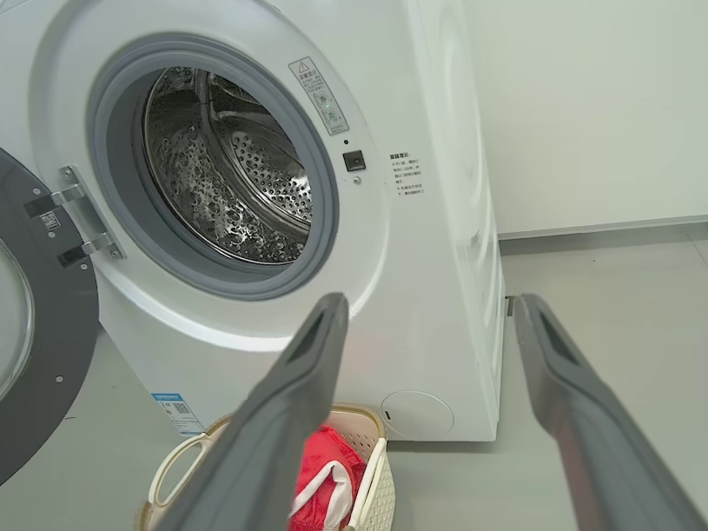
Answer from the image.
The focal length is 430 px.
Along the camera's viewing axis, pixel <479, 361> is 55 cm out.
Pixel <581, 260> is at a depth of 106 cm.
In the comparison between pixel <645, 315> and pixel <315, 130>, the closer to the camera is pixel <315, 130>.
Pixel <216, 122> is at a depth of 65 cm.
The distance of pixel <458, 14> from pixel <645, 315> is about 67 cm.
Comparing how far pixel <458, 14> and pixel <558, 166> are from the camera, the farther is pixel <558, 166>.
